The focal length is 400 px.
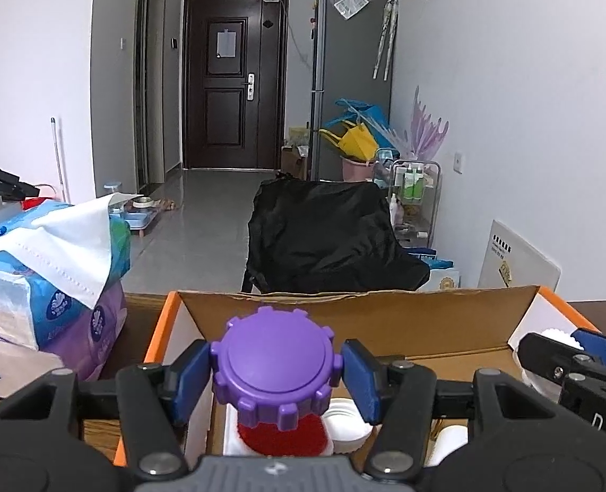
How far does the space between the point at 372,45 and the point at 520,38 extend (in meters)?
1.666

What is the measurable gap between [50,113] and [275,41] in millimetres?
2777

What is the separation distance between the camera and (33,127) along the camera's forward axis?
211.5 cm

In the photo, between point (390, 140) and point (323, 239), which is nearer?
point (323, 239)

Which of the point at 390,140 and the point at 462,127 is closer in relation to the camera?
the point at 462,127

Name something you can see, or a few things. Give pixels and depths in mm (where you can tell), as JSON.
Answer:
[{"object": "purple knobbed cap", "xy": [275, 369], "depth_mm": 134}, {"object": "orange-edged cardboard box", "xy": [360, 321], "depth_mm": 313}, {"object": "red lid", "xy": [282, 436]}]

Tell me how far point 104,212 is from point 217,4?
4573mm

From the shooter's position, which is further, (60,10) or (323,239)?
(60,10)

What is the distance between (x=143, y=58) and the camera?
10.082ft

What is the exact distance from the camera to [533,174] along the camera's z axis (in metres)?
1.096

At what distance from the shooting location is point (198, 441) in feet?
0.717

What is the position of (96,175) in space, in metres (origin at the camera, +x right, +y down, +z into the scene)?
(-1.367, -0.478, 2.357)

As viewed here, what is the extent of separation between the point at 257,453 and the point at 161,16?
4100 millimetres

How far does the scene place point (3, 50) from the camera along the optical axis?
187.5 cm

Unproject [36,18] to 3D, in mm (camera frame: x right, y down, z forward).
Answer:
(-1708, -1511, 1837)

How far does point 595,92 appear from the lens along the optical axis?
75.9 cm

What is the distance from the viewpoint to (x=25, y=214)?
26.7 centimetres

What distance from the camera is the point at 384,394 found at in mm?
105
